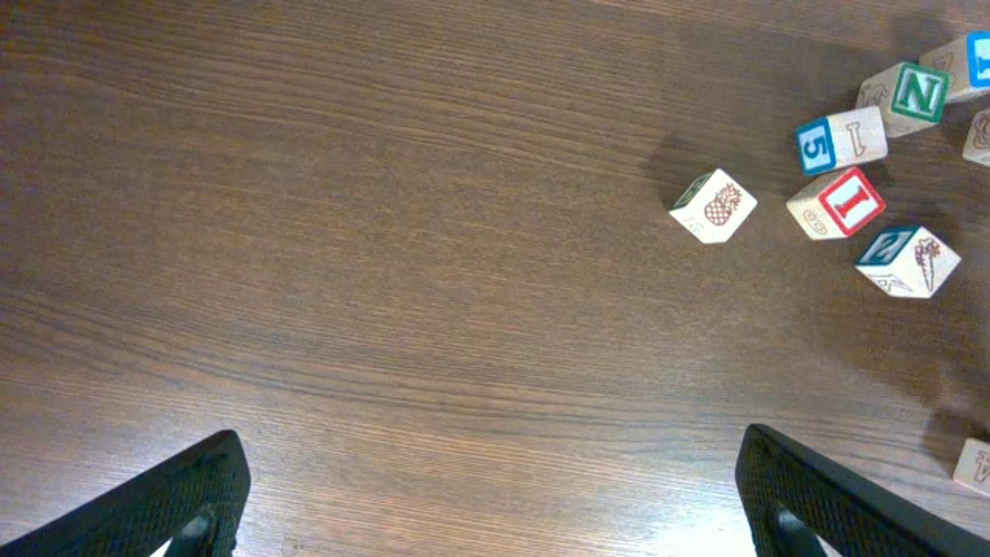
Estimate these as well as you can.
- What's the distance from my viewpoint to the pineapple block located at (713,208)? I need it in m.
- 0.282 m
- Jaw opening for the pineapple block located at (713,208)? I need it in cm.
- 3.5 cm
